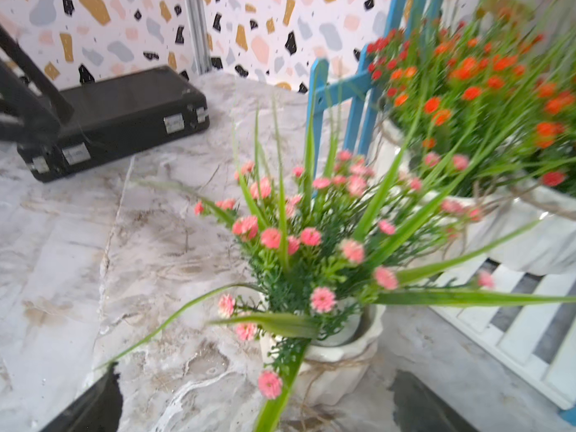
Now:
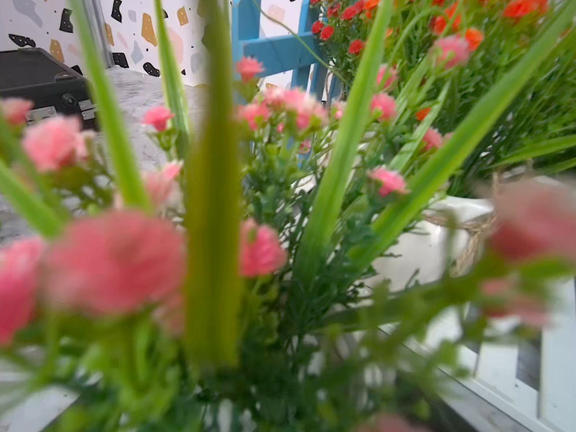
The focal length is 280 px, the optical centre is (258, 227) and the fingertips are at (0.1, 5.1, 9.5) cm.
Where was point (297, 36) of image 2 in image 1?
[354, 80]
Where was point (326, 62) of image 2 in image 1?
[378, 91]
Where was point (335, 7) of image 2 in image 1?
[383, 58]
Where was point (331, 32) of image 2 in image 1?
[379, 75]
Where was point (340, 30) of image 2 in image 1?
[386, 75]
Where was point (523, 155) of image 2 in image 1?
[491, 173]
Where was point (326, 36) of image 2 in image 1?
[376, 77]
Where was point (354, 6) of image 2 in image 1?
[396, 57]
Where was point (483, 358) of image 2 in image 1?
[468, 308]
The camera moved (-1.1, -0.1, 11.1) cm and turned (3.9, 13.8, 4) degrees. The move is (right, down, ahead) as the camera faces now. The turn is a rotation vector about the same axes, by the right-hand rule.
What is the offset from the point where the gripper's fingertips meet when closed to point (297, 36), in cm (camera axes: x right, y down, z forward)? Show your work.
In image 1: (354, 80)
Lens distortion: small
Without the rotation = (354, 80) rotated by (-3.9, -13.8, -4) degrees = (272, 106)
Parallax in y = 106 - 36 = 70 px
Pixels from centre = 106 - 227 = -121 px
Depth = (focal length · move down - pixels from centre · move ahead) / parallax = (280 · (-0.1) - (-121) · 11.1) / 70 = (-28 - (-1343.1)) / 70 = 1315.1 / 70 = 18.8 cm
Right of the camera ≈ 2.6 cm
Down from the camera ≈ -12.0 cm
From the fingertips = (right, down, depth) - fingertips = (2.6, -12.0, 18.8) - (0.1, 5.1, 9.5) = (2.5, -17.1, 9.3) cm
Would the fingertips close on that exact spot? no
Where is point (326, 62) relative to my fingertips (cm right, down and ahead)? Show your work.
In image 1: (378, 91)
Lens distortion: small
Without the rotation = (378, 91) rotated by (-3.9, -13.8, -4) degrees = (294, 117)
Parallax in y = 117 - 62 = 55 px
Pixels from centre = 117 - 227 = -110 px
Depth = (focal length · move down - pixels from centre · move ahead) / parallax = (280 · (-0.1) - (-110) · 11.1) / 55 = (-28 - (-1221)) / 55 = 1193 / 55 = 21.7 cm
Right of the camera ≈ 5.3 cm
Down from the camera ≈ -12.0 cm
From the fingertips = (right, down, depth) - fingertips = (5.3, -12.0, 21.7) - (0.1, 5.1, 9.5) = (5.2, -17.1, 12.2) cm
Would the fingertips close on that exact spot? no
